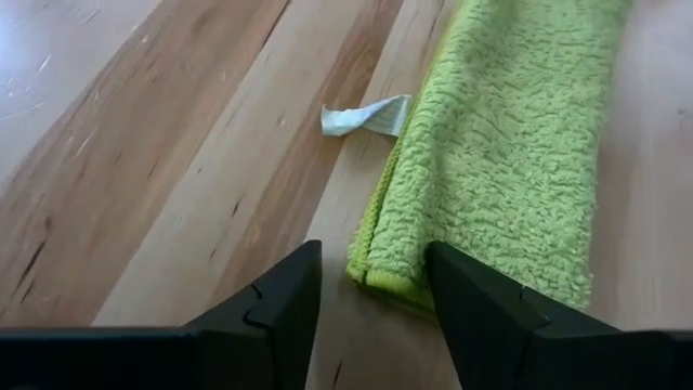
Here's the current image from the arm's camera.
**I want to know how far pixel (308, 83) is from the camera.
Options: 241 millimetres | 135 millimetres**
135 millimetres

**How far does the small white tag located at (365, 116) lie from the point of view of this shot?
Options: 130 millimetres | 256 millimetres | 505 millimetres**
130 millimetres

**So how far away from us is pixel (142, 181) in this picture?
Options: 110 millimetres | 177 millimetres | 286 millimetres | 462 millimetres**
110 millimetres

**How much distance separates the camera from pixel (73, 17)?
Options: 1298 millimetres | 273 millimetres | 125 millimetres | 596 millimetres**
125 millimetres

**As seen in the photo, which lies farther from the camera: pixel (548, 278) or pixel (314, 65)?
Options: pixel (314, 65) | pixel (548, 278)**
pixel (314, 65)

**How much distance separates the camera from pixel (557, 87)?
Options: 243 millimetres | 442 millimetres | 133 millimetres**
133 millimetres

